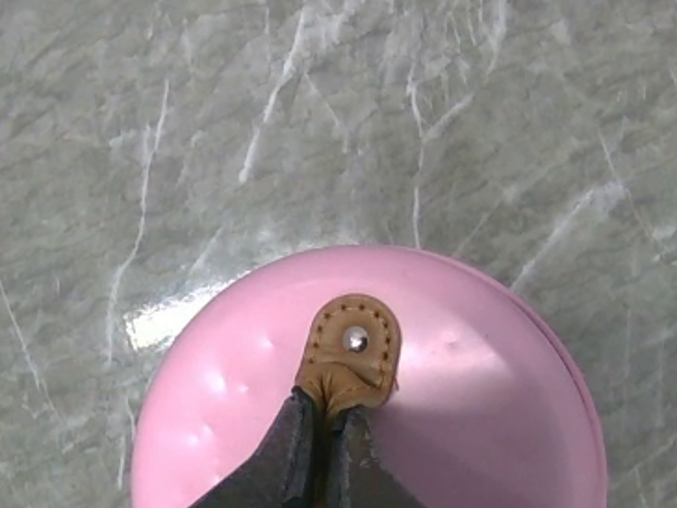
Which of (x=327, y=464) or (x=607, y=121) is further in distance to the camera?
(x=607, y=121)

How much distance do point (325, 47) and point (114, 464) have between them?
0.21 m

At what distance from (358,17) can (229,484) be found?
10.94 inches

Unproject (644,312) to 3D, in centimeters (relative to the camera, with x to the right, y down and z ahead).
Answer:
(13.5, 2.6, 31.5)

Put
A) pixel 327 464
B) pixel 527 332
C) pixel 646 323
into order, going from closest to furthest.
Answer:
pixel 327 464 < pixel 527 332 < pixel 646 323

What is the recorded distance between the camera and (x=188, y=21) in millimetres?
343

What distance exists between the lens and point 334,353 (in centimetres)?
14.9

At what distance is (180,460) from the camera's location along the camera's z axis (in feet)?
0.51

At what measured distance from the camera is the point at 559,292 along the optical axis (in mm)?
319

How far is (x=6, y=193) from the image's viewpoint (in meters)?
0.34

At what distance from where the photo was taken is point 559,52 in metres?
0.33

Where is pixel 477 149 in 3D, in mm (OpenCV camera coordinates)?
(62, -46, 327)

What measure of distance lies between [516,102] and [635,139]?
55 mm

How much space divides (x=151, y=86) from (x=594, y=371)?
23.7cm

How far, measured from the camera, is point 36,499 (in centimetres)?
32.8

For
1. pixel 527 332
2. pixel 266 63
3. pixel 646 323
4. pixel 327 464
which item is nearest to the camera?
pixel 327 464

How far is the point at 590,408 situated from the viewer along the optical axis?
151 mm

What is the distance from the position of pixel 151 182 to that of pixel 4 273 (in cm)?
8.0

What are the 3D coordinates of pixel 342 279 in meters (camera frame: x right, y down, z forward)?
(0.001, 0.006, 0.156)

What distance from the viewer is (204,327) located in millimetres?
162

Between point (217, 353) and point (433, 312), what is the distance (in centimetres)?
4.8

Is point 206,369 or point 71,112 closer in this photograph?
point 206,369
